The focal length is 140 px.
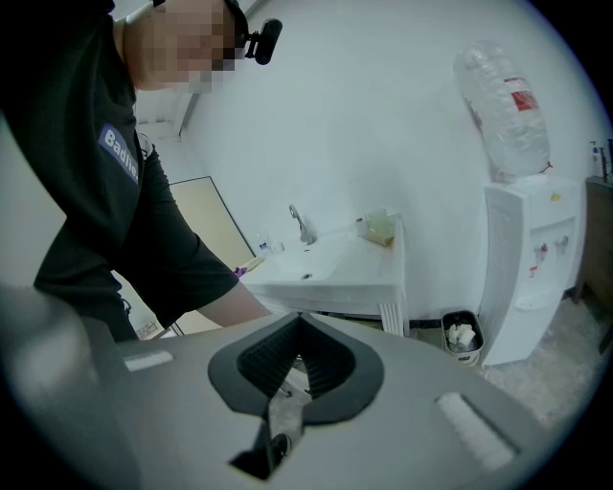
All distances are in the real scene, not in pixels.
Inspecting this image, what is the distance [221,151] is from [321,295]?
1.415m

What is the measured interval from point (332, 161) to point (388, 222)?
1.335ft

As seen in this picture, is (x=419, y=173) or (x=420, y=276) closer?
(x=419, y=173)

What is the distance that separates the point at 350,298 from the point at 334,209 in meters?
0.556

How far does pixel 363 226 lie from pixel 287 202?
0.511m

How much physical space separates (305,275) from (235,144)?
1.118m

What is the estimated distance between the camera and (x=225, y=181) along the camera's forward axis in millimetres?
1179

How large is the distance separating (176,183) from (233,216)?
0.651 meters

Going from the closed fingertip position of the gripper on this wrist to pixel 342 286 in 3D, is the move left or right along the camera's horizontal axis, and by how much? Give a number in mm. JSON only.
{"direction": "right", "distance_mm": 88}

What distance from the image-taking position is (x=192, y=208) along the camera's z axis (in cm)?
109.3

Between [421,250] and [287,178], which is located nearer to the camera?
[421,250]

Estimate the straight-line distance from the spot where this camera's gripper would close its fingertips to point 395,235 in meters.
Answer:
0.465

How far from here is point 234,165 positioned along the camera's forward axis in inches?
40.85

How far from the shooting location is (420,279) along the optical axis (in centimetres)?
64.9

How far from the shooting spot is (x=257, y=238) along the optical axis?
4.091ft

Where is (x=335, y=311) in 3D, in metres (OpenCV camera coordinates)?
(0.093, 0.224, 0.431)

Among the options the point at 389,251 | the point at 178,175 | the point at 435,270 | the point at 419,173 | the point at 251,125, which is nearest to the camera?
the point at 389,251

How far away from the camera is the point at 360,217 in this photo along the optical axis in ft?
2.102

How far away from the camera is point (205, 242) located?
1.113 m

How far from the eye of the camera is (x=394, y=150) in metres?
0.509

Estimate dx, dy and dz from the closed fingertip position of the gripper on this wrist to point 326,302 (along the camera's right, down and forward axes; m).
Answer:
(0.069, 0.140, 0.326)

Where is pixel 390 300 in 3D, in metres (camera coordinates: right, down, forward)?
(0.167, 0.116, 0.253)

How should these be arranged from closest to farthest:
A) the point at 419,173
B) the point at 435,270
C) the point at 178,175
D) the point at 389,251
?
the point at 389,251 < the point at 419,173 < the point at 435,270 < the point at 178,175

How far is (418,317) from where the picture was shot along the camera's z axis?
713 mm

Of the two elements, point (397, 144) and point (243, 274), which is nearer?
point (397, 144)

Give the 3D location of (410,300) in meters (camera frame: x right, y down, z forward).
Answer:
(0.615, 0.346, 0.713)

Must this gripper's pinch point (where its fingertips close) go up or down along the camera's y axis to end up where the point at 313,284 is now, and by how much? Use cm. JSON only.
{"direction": "down", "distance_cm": 6.1}
